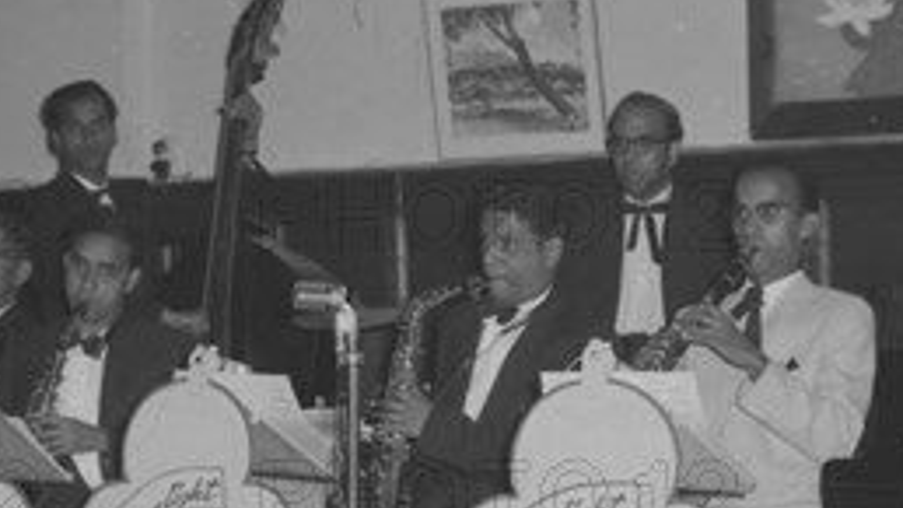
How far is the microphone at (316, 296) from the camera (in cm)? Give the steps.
Edges: (290, 295), (348, 301)
Actual span across the line of sight ≈ 10.2 cm
Span in pixels = √((348 − 290)² + (301 − 295)²) = 58 px
Focal length ≈ 2390 px
Depth = focal length × actual span ÷ span in pixels = 2390 × 10.2 ÷ 58 = 420.3 cm
